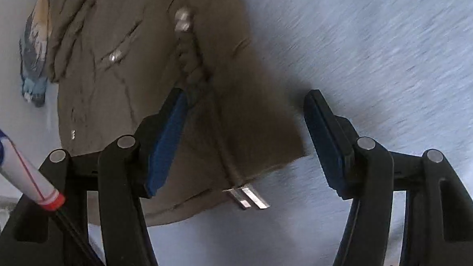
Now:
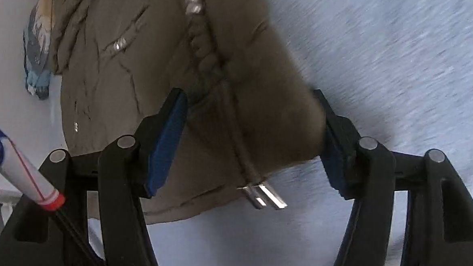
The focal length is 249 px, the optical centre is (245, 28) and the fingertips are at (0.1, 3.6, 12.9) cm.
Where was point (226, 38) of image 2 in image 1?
[211, 54]
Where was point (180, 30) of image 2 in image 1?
[171, 44]
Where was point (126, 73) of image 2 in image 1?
[121, 84]
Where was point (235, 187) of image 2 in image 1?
[221, 190]
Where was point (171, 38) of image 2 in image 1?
[164, 50]
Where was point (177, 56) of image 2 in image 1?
[169, 67]
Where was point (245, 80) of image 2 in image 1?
[227, 93]
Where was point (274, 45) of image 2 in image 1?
[255, 60]
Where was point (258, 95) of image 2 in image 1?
[240, 106]
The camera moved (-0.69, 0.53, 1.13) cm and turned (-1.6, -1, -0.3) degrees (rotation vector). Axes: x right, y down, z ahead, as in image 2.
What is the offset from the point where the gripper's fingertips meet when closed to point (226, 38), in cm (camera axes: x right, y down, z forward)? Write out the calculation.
In image 1: (211, 54)
Lens distortion: small
Without the rotation = (211, 54) rotated by (1.6, 1, 0.3) degrees = (215, 47)
Disparity in x = 215 - 226 = -11 px
Pixels from centre = 215 - 245 = -30 px
Depth = (focal length * move right - pixels from centre * move ahead) / disparity = (249 * (-0.69) - (-30) * 1.13) / (-11) = (-171.81 - (-33.9)) / (-11) = -137.91 / (-11) = 12.5 cm
Right of the camera = (x - centre x) * depth / focal length = (226 - 245) * 12.5 / 249 = -1.0 cm
Down from the camera = (y - centre y) * depth / focal length = (38 - 28) * 12.5 / 249 = 0.5 cm
From the fingertips = (right, down, depth) - fingertips = (-1.0, 0.5, 12.5) - (0.1, 3.6, 12.9) = (-1.1, -3.1, -0.4) cm
Between the fingers? no
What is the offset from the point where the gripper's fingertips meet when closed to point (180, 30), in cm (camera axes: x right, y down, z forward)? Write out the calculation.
In image 1: (171, 44)
Lens distortion: small
Without the rotation = (171, 44) rotated by (1.6, 1, 0.3) degrees = (176, 37)
Disparity in y = 37 - 30 = 7 px, too small to triangulate
Depth ~ 15.4 cm
Right of the camera = (x - centre x) * depth / focal length = (180 - 245) * 15.4 / 249 = -4.0 cm
Down from the camera = (y - centre y) * depth / focal length = (30 - 28) * 15.4 / 249 = 0.1 cm
From the fingertips = (right, down, depth) - fingertips = (-4.0, 0.1, 15.4) - (0.1, 3.6, 12.9) = (-4.1, -3.5, 2.5) cm
Between the fingers? no
